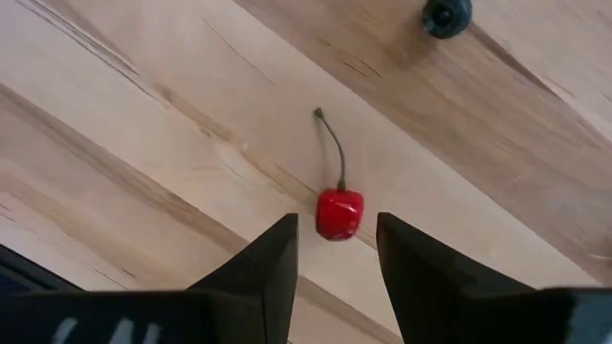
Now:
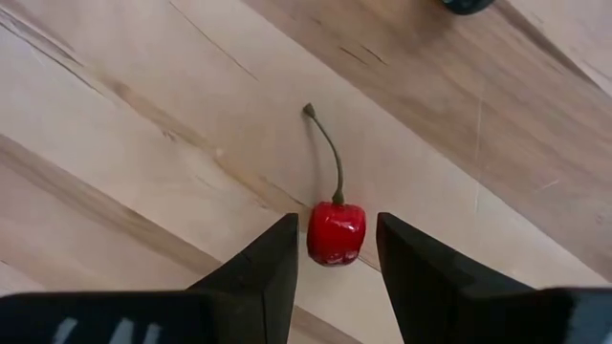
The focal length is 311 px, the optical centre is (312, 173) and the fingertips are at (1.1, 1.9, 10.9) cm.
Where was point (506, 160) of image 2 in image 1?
[481, 155]
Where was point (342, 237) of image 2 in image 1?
[344, 216]
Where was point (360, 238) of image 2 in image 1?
[359, 217]
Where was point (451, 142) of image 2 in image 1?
[436, 140]
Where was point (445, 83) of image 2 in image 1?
[430, 92]
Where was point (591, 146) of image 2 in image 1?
[552, 144]
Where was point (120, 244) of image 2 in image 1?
[162, 222]
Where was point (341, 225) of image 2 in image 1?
[343, 207]
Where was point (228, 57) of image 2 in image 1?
[253, 68]
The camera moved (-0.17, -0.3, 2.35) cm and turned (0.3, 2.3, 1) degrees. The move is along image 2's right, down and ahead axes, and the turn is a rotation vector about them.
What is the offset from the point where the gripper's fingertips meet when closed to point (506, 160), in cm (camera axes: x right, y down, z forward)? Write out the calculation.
Match in image 1: (481, 155)
Lens distortion: small
With the camera's turn undone = (481, 155) rotated by (-0.3, -2.3, -1) degrees = (465, 154)
Disparity in x = 465 − 506 = -41 px
Pixels from centre = 465 − 312 = 153 px
Depth = (focal length × move right − pixels from centre × move ahead) ÷ disparity = (311 × (-0.17) − 153 × 2.35) ÷ (-41) = (-52.87 − 359.55) ÷ (-41) = -412.42 ÷ (-41) = 10.1 cm
Right of the camera = (x − centre x) × depth ÷ focal length = (506 − 312) × 10.1 ÷ 311 = 6.3 cm
Down from the camera = (y − centre y) × depth ÷ focal length = (160 − 173) × 10.1 ÷ 311 = -0.4 cm
From the fingertips = (right, down, depth) − fingertips = (6.3, -0.4, 10.1) − (1.1, 1.9, 10.9) = (5.2, -2.3, -0.8) cm
Would the fingertips close on that exact spot? no
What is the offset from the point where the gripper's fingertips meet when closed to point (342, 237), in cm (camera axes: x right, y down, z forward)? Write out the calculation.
Match in image 1: (344, 216)
Lens distortion: small
With the camera's turn undone = (344, 216) rotated by (-0.3, -2.3, -1) degrees = (332, 217)
Disparity in y = 217 − 237 = -20 px
Pixels from centre = 217 − 173 = 44 px
Depth = (focal length × move down − pixels from centre × move ahead) ÷ disparity = (311 × (-0.3) − 44 × 2.35) ÷ (-20) = (-93.3 − 103.4) ÷ (-20) = -196.7 ÷ (-20) = 9.8 cm
Right of the camera = (x − centre x) × depth ÷ focal length = (342 − 312) × 9.8 ÷ 311 = 0.9 cm
Down from the camera = (y − centre y) × depth ÷ focal length = (237 − 173) × 9.8 ÷ 311 = 2.0 cm
From the fingertips = (right, down, depth) − fingertips = (0.9, 2.0, 9.8) − (1.1, 1.9, 10.9) = (-0.2, 0.1, -1.1) cm
Would the fingertips close on that exact spot? yes
